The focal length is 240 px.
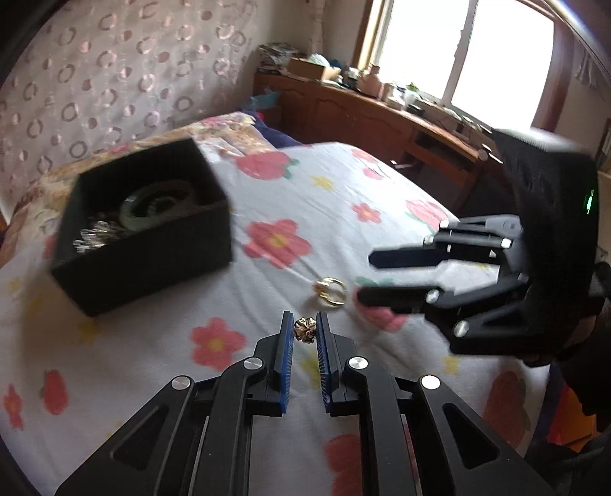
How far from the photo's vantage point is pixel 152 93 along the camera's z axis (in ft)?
3.75

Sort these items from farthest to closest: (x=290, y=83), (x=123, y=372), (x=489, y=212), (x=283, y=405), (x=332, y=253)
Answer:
(x=290, y=83) > (x=489, y=212) > (x=332, y=253) > (x=123, y=372) > (x=283, y=405)

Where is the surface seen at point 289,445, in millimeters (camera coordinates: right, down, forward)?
(-8, 101, 99)

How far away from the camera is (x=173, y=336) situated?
0.13 m

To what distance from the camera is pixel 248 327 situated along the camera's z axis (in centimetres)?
14.2

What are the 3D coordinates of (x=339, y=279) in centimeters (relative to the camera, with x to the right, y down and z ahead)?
(2.6, 1.5, 18.0)

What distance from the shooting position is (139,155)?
0.16 metres

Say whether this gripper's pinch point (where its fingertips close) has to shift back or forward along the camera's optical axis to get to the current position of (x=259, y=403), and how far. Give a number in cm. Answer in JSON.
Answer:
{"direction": "back", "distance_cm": 6.5}

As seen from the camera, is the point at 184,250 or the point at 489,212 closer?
the point at 184,250

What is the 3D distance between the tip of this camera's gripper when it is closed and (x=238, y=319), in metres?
0.04

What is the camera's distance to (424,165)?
1.13 meters

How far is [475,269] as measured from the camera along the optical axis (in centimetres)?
22.4

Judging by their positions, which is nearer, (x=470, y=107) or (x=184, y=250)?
(x=184, y=250)

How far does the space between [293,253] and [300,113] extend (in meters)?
1.69

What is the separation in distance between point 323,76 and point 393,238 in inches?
63.72

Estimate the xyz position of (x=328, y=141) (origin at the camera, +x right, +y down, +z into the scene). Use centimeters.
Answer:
(15.7, -80.3, 145.4)

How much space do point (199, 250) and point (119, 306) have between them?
0.08m

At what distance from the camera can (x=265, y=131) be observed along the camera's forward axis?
1033 millimetres

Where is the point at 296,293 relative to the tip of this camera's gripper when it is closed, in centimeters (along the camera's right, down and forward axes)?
(-0.6, -1.1, 3.4)

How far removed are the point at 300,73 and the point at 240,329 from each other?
1854mm

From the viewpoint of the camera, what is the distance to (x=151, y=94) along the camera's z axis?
3.759ft

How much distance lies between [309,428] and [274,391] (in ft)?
0.21

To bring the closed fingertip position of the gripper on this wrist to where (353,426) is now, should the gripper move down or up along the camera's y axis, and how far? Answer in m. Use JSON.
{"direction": "down", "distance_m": 0.063}

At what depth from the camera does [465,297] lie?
0.10 metres

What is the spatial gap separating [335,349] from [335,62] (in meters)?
2.13

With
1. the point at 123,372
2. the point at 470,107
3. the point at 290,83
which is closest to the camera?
the point at 123,372

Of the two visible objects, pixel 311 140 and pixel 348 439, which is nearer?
pixel 348 439
